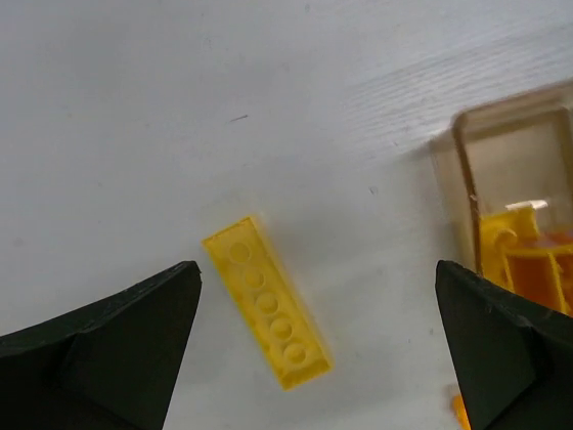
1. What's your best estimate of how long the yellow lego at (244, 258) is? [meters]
0.094
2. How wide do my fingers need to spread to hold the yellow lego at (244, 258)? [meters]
0.031
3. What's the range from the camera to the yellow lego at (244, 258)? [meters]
0.219
